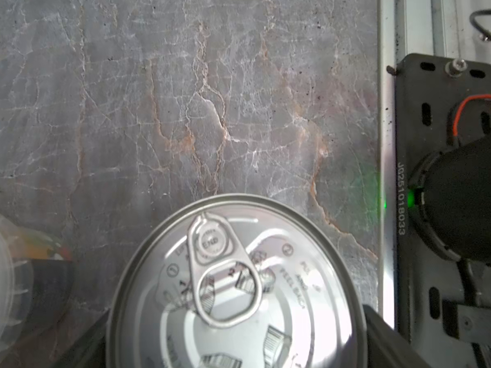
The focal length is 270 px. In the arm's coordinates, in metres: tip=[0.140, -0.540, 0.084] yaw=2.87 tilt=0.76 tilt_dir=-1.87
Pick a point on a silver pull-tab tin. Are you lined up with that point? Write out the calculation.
Silver pull-tab tin: at (233, 313)
Going straight down, the gripper lands at: (233, 323)
Gap right in the image ≈ -0.001 m
Gap up in the image ≈ 0.007 m
Image right, in the arm's axes = (cos(yaw), sin(yaw)) = (cos(2.87), sin(2.87)) = (-0.963, 0.268)
Image up, in the arm's axes = (-sin(yaw), cos(yaw)) = (-0.268, -0.963)
Move = gap right × image right + gap up × image up = -0.001 × (-0.963, 0.268) + 0.007 × (-0.268, -0.963) = (-0.001, -0.007) m
Target = tip + move = (0.140, -0.540) + (-0.001, -0.007) = (0.139, -0.547) m
Distance to move = √((-0.001)² + (-0.007)²) = 0.007 m
Lined up (within 0.02 m)? 0.007 < 0.02, so yes
